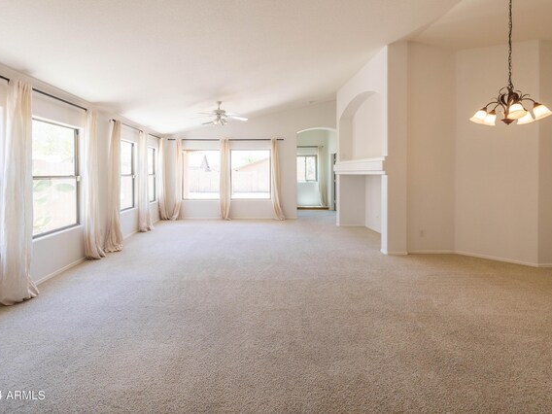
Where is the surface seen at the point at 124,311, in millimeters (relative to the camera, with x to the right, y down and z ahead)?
(-1418, 982, 3520)

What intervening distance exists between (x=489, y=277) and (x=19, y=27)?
18.1 feet

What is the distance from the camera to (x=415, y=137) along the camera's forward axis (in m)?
5.97

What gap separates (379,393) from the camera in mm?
2122

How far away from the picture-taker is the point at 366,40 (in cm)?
554

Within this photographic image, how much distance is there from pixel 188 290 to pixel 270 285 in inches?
36.6

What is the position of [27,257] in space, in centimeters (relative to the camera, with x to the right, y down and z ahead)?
(-264, 53, 402)

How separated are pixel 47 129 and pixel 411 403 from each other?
531cm

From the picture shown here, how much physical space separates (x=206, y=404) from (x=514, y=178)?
5289 millimetres

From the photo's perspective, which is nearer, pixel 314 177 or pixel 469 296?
pixel 469 296

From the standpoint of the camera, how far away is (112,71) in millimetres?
4632

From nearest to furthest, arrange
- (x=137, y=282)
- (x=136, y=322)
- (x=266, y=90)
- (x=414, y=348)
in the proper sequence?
(x=414, y=348)
(x=136, y=322)
(x=137, y=282)
(x=266, y=90)

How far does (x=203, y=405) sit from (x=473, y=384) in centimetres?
159

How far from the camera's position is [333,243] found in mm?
6940

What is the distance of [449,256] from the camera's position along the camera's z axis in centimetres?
581

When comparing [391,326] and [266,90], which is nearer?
[391,326]

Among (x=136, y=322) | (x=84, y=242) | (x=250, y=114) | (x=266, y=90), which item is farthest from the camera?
(x=250, y=114)

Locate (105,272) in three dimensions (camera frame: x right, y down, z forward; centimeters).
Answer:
(-226, 87, 498)

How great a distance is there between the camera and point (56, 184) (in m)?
5.33

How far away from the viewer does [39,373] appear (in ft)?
7.87

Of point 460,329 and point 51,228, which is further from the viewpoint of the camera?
point 51,228

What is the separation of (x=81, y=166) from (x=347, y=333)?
15.7 ft

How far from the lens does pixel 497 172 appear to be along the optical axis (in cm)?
548
